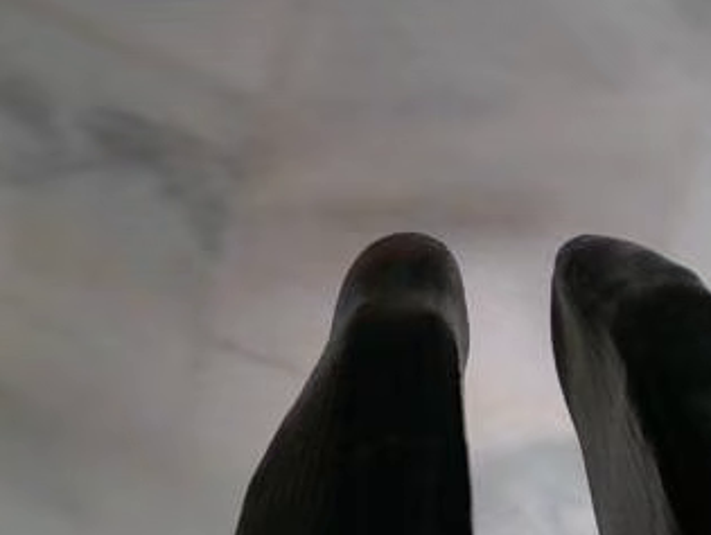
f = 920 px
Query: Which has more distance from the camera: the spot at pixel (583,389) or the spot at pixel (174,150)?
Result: The spot at pixel (174,150).
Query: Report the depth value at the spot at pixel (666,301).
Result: Roughly 2.9 inches.
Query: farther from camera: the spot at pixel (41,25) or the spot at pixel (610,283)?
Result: The spot at pixel (41,25).
